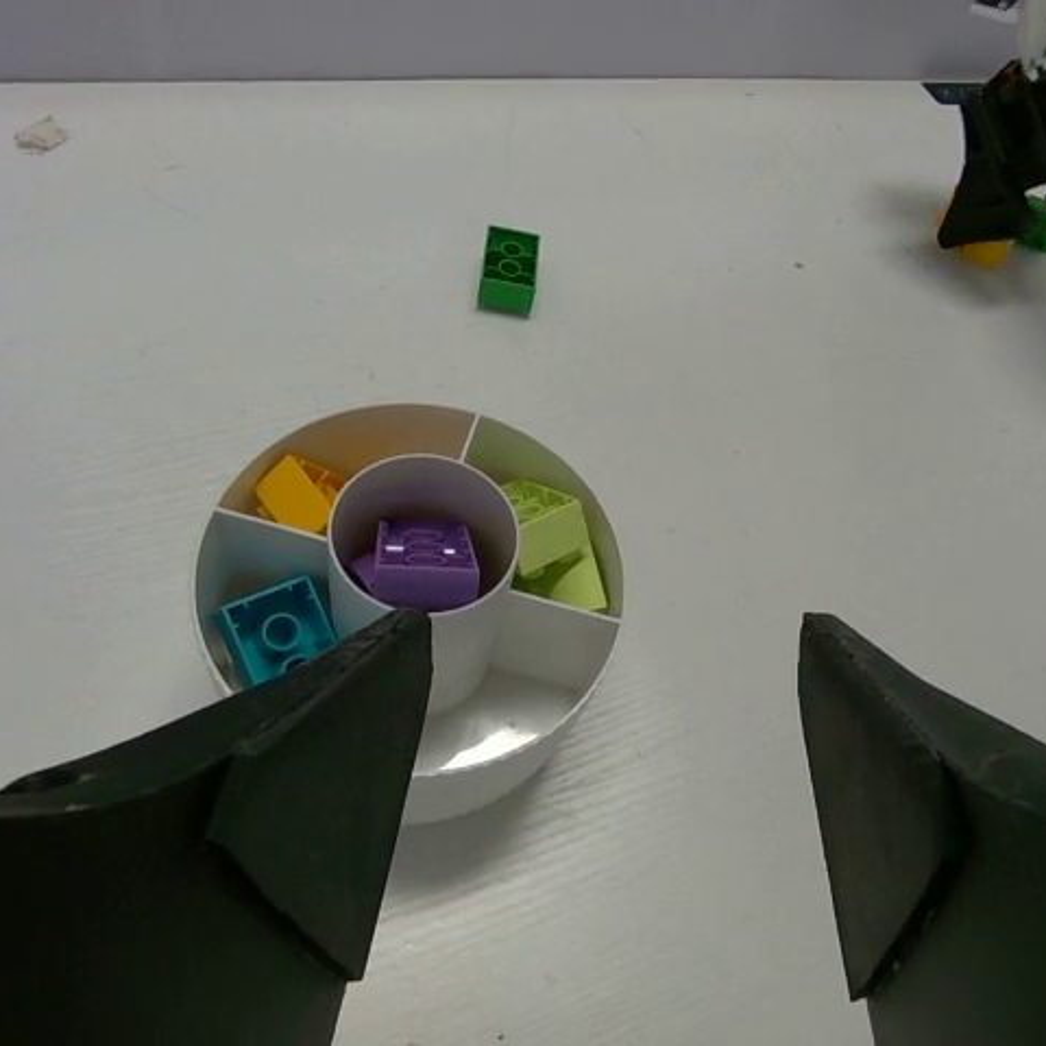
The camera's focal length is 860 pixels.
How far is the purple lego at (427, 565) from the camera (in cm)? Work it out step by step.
True span ~ 3.2 cm
Opposite edges: (376, 563), (478, 568)
Span in the image = sqrt((478 - 376)**2 + (568 - 563)**2) = 102 px
Depth = focal length * true span / span in the image = 860 * 3.2 / 102 = 27.0 cm
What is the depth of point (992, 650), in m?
0.467
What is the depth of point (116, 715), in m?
0.336
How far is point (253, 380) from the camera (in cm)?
43.5
